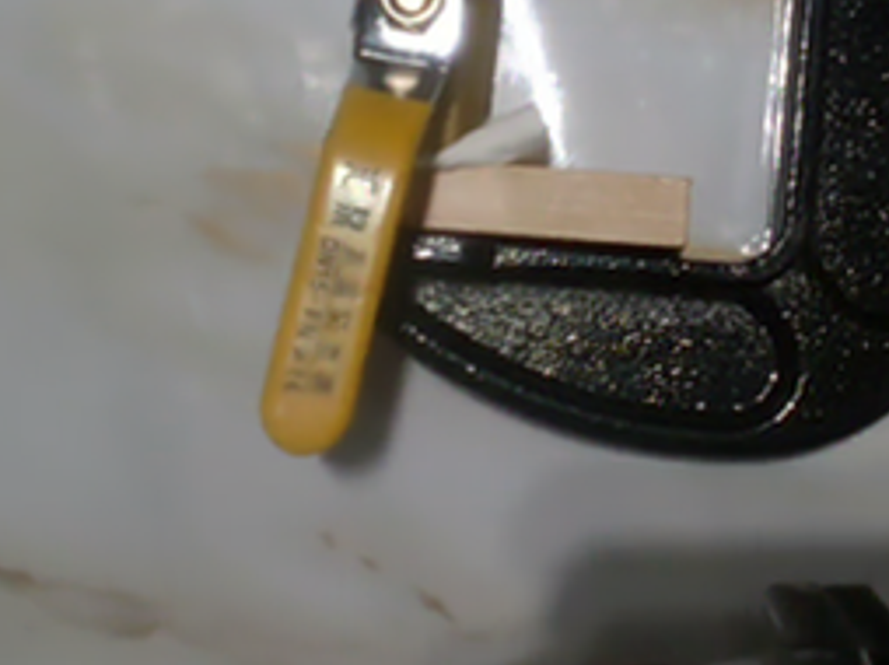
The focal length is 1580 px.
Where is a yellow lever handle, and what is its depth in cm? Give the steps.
Position in the image: (348, 239)
Edges: (293, 453), (388, 91)
Size in the image = √((388 - 293)² + (453 - 91)²) = 374 px
Actual size ≈ 6.8 cm
Depth = focal length × actual size / size in the image = 1580 × 6.8 / 374 = 28.7 cm
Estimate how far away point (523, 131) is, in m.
0.32
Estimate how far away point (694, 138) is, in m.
0.35
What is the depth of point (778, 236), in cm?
33.7
